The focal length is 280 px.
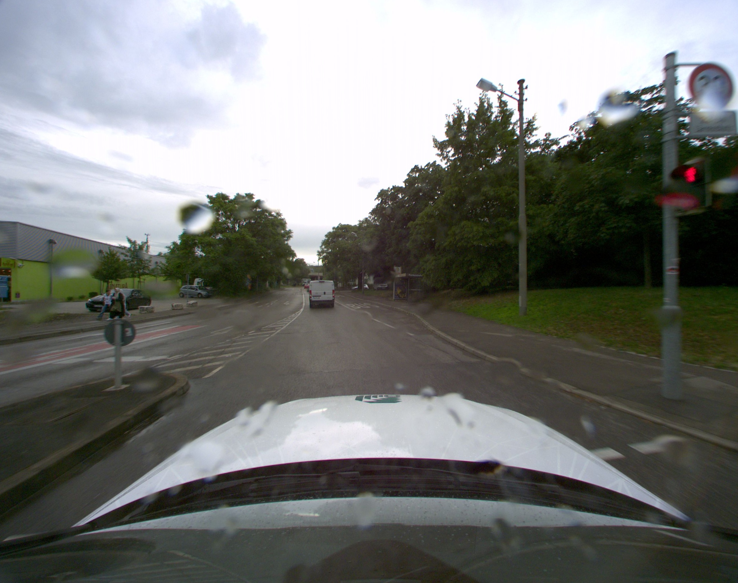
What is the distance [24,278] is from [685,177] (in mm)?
44178

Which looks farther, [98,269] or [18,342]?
[98,269]

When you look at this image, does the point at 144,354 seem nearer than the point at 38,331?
Yes

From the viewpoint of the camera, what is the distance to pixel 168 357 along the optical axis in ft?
22.7

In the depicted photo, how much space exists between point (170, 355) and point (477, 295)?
55.9ft

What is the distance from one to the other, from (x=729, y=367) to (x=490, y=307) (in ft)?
33.4

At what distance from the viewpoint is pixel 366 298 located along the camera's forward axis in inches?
1258

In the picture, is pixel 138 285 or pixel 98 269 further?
pixel 138 285

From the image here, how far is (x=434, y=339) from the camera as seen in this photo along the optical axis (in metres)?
8.39

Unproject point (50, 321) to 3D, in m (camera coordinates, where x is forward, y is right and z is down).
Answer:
(13.05, -15.30, 1.48)

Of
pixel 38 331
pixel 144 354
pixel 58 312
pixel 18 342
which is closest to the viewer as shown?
pixel 144 354

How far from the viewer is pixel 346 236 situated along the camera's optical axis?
168 feet

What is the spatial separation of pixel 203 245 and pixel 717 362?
136ft

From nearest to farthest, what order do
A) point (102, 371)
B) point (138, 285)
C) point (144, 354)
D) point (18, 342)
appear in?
1. point (102, 371)
2. point (144, 354)
3. point (18, 342)
4. point (138, 285)

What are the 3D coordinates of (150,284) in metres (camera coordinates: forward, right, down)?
(49.58, -40.18, -1.02)

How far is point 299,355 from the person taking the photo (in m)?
6.82

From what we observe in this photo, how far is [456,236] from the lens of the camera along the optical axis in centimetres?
1737

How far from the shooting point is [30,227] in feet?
89.2

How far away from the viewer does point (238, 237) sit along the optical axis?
31.6 m

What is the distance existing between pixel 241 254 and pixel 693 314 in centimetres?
3830

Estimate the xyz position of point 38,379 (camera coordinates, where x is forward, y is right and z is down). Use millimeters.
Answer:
(5408, -6574, 1737)

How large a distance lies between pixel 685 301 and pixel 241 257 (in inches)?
1490

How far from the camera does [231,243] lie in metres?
38.6
